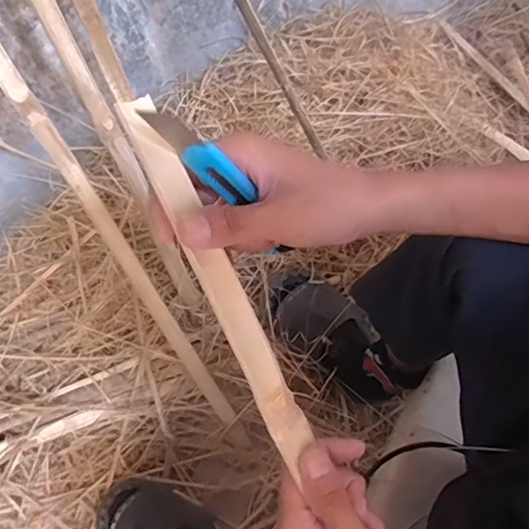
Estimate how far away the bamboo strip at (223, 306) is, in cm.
29.8
